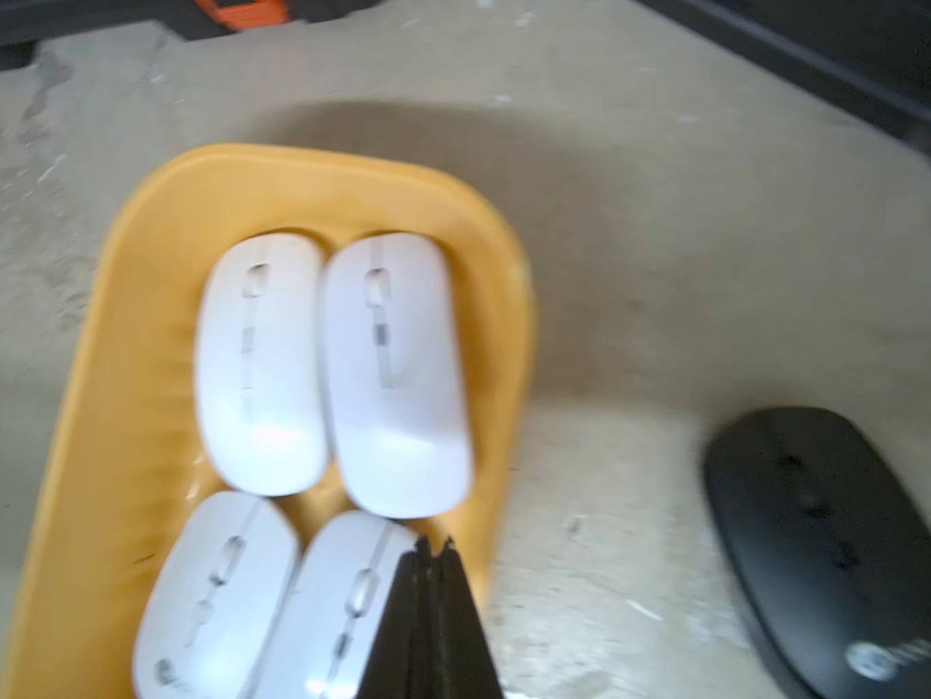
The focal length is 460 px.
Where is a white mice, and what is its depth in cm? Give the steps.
Position in the image: (401, 433)
Endpoints: (326, 385), (460, 368)
Span in the image = √((460 - 326)² + (385 - 368)²) = 135 px
True span ≈ 5.5 cm
Distance from the camera = focal length · true span / span in the image = 460 · 5.5 / 135 = 18.7 cm
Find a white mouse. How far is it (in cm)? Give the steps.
Position in the image: (228, 574)
Endpoints: (153, 590), (269, 634)
Span in the image = √((269 - 153)² + (634 - 590)²) = 124 px
True span ≈ 5.4 cm
Distance from the camera = focal length · true span / span in the image = 460 · 5.4 / 124 = 20.0 cm
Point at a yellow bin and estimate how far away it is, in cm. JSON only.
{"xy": [132, 476], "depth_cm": 20.0}
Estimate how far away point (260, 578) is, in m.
0.189
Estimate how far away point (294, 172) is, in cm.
16.6
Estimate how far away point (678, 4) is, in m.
0.188
